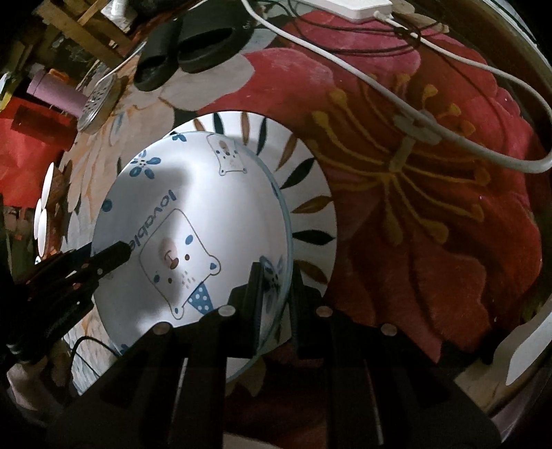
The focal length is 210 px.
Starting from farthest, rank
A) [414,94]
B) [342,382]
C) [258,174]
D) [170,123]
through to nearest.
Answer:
[170,123], [414,94], [258,174], [342,382]

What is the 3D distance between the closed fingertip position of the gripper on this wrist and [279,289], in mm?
29

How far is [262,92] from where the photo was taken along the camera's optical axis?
0.605 feet

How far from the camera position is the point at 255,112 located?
0.182 m

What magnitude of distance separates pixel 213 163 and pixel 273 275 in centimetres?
8.9

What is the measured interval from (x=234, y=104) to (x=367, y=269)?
7.67 inches

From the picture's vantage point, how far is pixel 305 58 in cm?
17.8

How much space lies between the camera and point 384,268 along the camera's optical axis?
0.441 feet

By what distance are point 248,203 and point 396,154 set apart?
4.76 inches

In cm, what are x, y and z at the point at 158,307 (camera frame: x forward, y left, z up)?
(14.5, 9.3, -7.1)

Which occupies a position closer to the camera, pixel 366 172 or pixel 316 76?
pixel 366 172

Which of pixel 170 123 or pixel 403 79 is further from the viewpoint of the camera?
pixel 170 123

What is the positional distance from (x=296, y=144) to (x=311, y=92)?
78 millimetres

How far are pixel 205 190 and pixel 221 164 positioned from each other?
24 millimetres

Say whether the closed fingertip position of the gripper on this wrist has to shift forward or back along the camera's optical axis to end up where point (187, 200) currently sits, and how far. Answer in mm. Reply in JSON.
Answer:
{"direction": "forward", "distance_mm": 29}

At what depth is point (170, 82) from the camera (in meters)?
0.233

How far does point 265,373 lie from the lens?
0.141m

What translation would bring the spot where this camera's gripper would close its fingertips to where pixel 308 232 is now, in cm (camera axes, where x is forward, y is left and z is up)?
(0.0, -2.1, 2.9)

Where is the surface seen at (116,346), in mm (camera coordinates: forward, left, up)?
(112, 124, -101)

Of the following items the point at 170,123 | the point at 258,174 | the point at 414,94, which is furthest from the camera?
the point at 170,123

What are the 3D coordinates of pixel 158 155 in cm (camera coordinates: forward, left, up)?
(15.1, 9.4, 5.3)

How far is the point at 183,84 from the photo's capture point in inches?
8.76

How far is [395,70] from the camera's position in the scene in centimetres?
14.9

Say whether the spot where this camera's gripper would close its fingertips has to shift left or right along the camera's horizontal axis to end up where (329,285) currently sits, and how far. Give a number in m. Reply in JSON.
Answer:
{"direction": "right", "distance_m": 0.040}

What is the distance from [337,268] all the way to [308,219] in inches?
1.76

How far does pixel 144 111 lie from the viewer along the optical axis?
0.239 m

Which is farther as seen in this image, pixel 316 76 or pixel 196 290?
pixel 316 76
